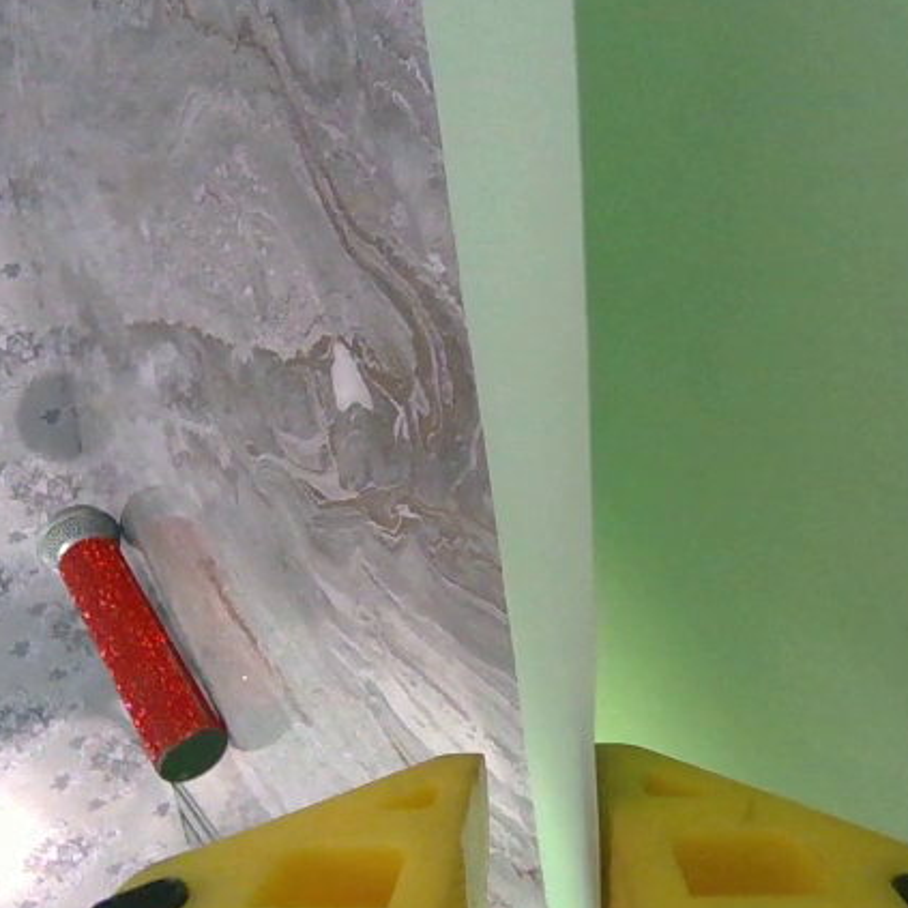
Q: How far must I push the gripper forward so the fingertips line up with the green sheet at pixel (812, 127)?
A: 26 mm
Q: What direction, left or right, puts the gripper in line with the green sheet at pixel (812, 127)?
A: Right
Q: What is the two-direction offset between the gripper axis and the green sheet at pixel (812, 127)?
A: Right 29 mm / up 67 mm
